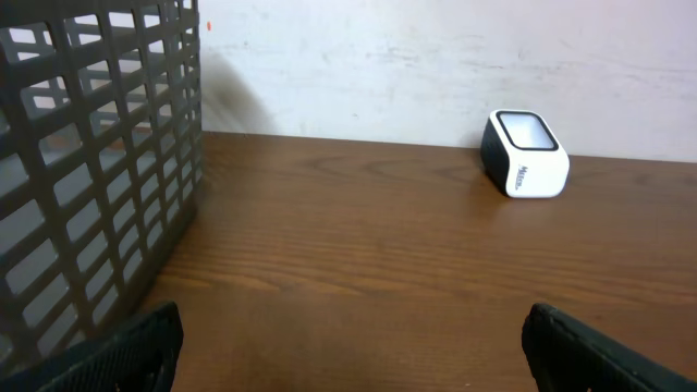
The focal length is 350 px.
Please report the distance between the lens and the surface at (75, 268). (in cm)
Roughly 18.7 centimeters.

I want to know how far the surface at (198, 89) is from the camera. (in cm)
Approximately 34.8 centimeters.

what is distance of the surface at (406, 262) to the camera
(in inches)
Somewhere near 14.2 inches.

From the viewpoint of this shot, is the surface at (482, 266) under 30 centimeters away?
No.

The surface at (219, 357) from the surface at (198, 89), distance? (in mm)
Approximately 247 millimeters.

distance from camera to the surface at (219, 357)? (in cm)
About 25.8 centimeters from the camera.

